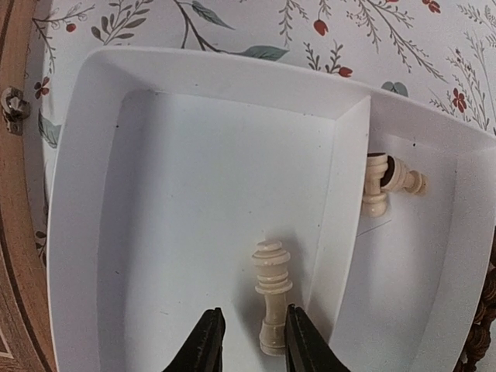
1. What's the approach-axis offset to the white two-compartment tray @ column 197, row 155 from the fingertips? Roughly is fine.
0.04 m.
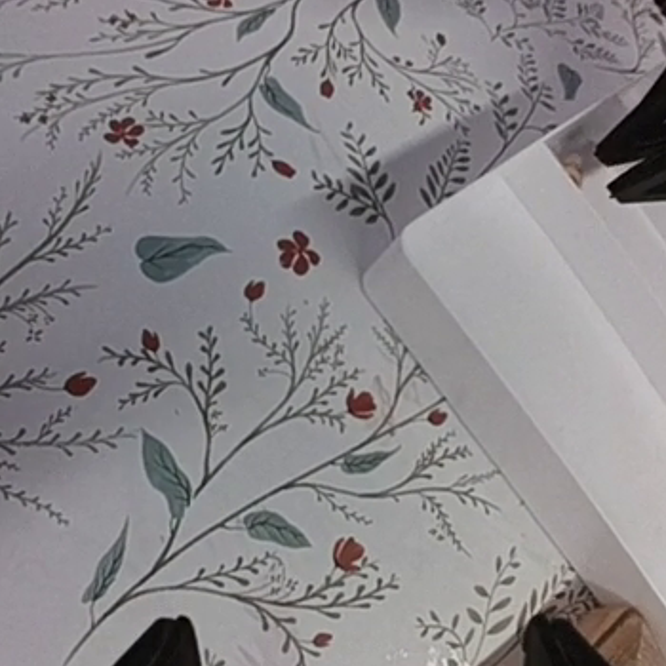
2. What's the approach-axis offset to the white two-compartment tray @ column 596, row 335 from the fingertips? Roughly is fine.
0.19 m.
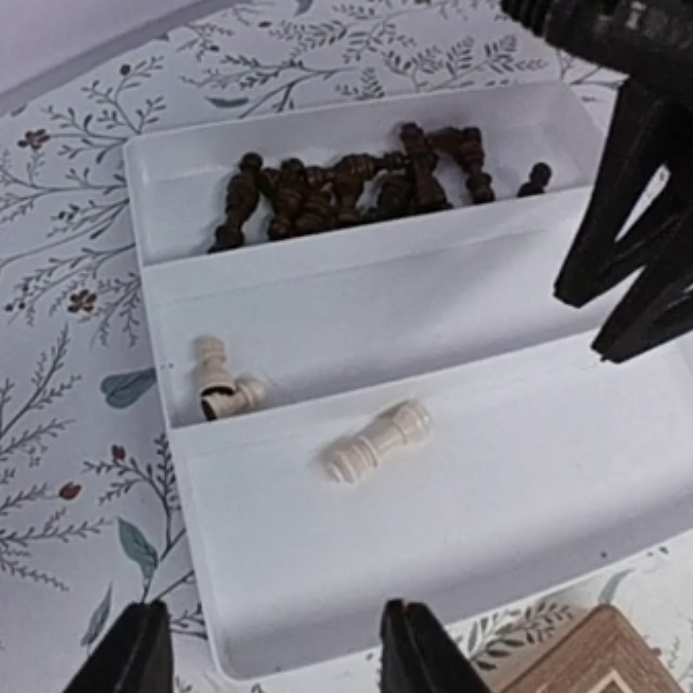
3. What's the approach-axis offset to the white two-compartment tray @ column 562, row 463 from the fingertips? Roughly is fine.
0.17 m.
